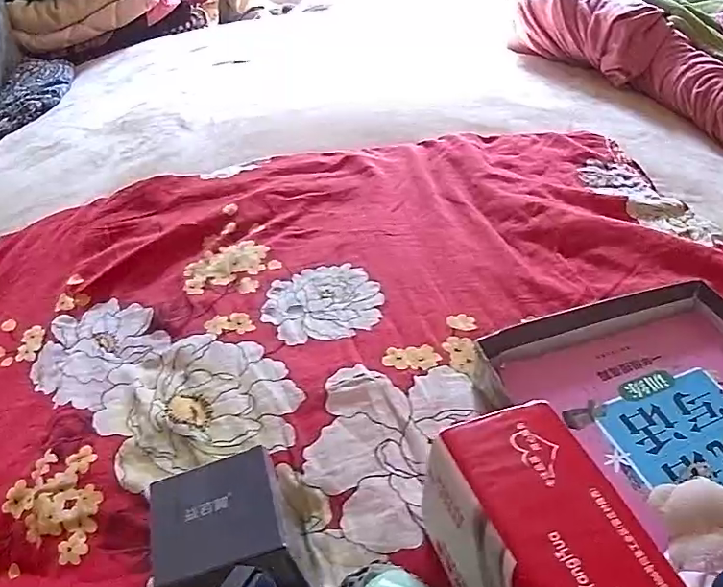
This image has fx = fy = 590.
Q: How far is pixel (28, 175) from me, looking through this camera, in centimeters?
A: I'd say 87.6 centimeters.
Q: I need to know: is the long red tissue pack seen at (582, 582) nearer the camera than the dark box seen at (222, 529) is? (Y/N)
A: Y
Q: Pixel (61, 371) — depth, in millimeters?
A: Its depth is about 484 millimeters.
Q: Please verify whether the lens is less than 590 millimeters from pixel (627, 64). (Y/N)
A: N
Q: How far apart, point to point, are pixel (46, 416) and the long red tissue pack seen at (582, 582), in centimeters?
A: roughly 42.8 centimeters
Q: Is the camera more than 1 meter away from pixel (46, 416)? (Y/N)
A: N
